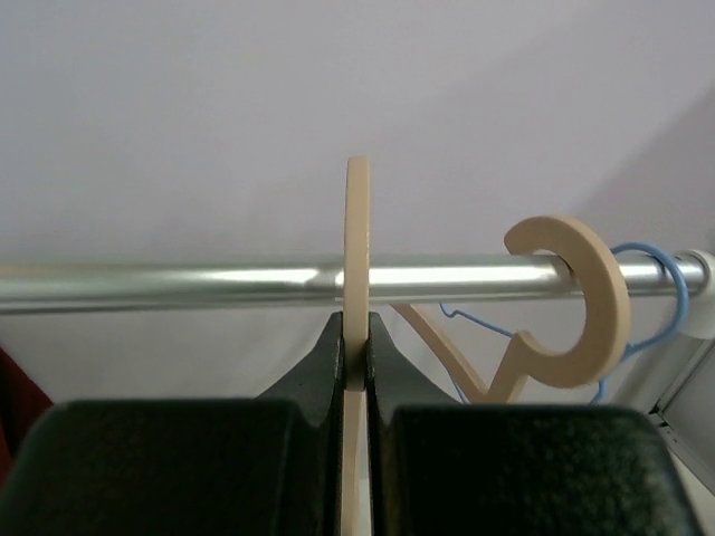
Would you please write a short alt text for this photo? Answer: Gripper near hangers on a rail
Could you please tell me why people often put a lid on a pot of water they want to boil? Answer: A lid keeps the heat in, so the water boils faster.
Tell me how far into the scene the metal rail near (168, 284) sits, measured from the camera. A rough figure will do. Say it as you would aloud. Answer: fourteen centimetres
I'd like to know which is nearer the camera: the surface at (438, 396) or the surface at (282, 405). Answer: the surface at (282, 405)
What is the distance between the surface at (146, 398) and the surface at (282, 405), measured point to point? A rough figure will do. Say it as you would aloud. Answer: fifty centimetres
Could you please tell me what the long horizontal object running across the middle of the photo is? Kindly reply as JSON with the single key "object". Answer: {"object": "metal rail"}
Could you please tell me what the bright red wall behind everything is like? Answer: The wall behind everything is actually a plain pale grey or white, not bright red.
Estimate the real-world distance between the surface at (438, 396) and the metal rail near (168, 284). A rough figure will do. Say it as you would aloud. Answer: ten centimetres
